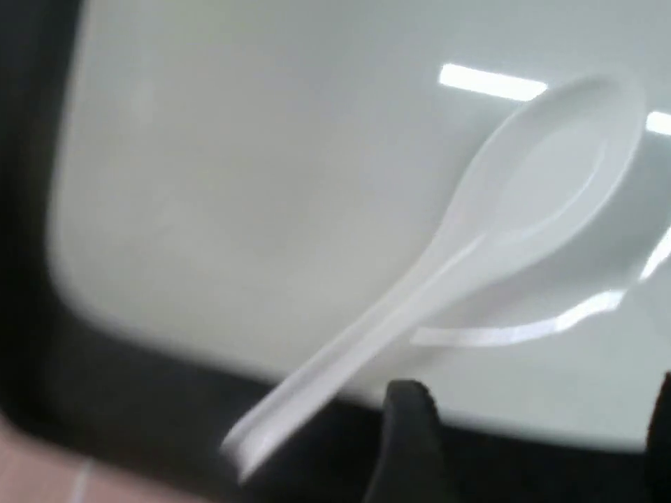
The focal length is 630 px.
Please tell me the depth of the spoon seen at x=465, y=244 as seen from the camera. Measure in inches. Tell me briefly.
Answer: About 8.9 inches.
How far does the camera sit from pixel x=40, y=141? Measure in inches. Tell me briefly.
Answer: 9.1 inches, roughly.
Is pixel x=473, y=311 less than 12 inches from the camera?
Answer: Yep.
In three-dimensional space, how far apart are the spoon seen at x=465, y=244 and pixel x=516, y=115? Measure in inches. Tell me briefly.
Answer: approx 1.9 inches
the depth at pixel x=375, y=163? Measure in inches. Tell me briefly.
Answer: 9.0 inches or so.
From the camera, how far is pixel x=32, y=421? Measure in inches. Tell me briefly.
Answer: Estimated at 9.6 inches.
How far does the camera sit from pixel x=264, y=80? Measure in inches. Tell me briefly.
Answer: It's about 9.3 inches away.
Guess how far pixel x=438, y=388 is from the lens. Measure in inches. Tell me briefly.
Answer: I'd say 9.0 inches.
